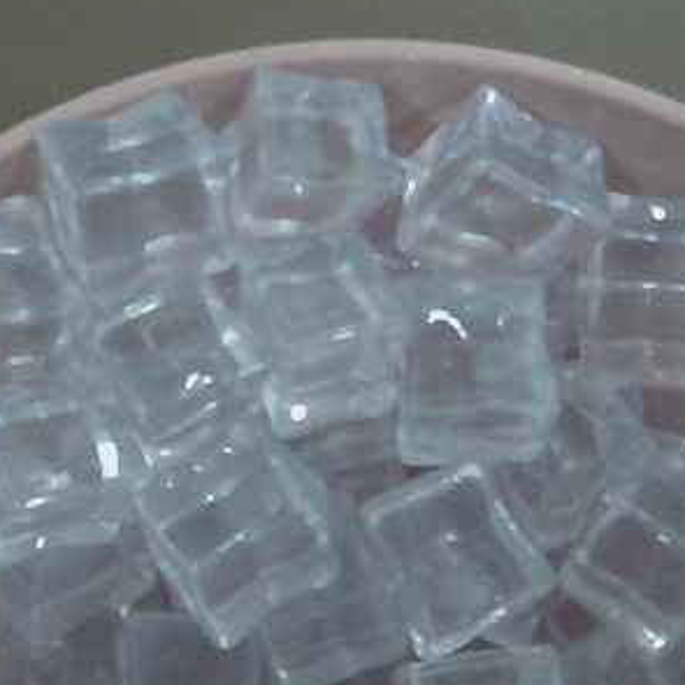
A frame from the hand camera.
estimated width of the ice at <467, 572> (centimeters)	2.0
